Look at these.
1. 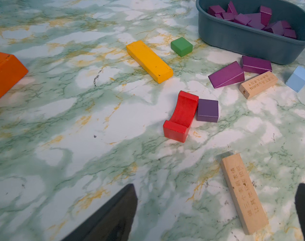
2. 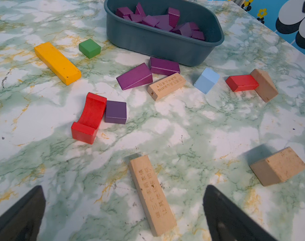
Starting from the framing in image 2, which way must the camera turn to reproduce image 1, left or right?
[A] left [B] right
A
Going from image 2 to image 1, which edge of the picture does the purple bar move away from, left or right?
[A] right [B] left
B
